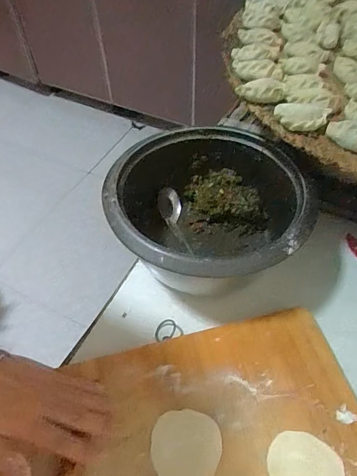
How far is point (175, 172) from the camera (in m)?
0.445
